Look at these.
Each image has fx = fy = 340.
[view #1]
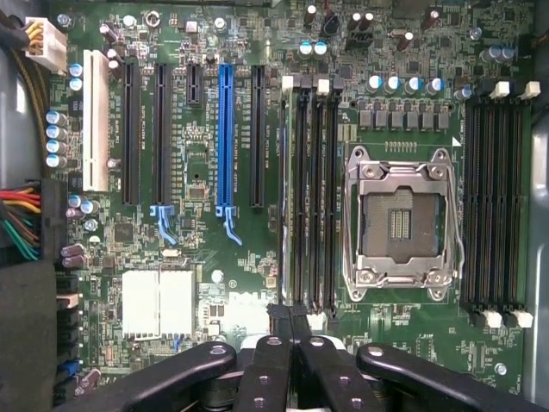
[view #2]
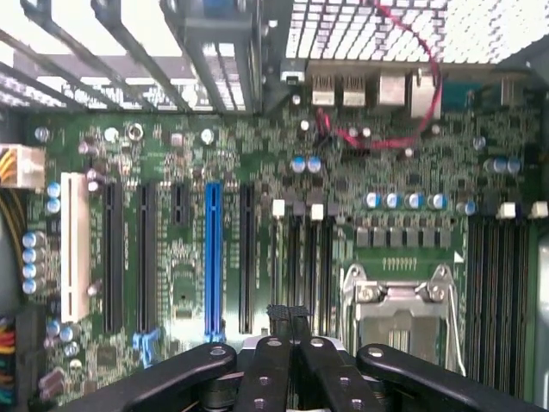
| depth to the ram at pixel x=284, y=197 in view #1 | 222 mm. |
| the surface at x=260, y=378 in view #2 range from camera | 85 mm. |
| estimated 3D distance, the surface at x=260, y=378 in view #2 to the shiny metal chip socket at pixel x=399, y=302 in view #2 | 146 mm. |
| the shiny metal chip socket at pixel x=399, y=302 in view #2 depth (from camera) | 206 mm. |
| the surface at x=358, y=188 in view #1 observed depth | 223 mm. |
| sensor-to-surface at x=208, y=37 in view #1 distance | 222 mm. |
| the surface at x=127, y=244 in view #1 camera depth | 222 mm. |
